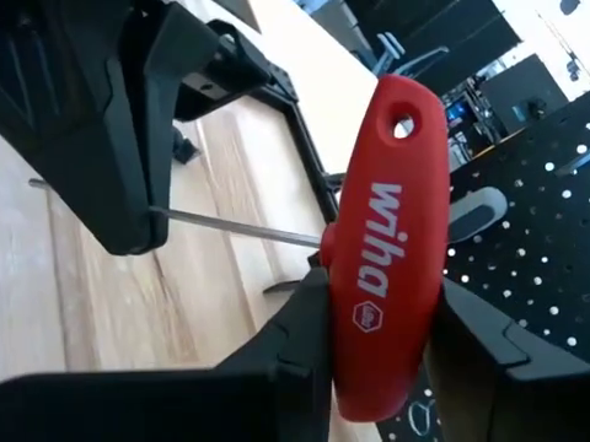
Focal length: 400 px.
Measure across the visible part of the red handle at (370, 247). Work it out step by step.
Actual span ~ 2.9 cm
Endpoints: (322, 241), (444, 257)
Span in pixels = sqrt((444 - 322)**2 + (257 - 241)**2) = 123 px
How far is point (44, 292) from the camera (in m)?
0.22
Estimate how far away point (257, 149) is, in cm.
48.6
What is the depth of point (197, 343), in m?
0.29
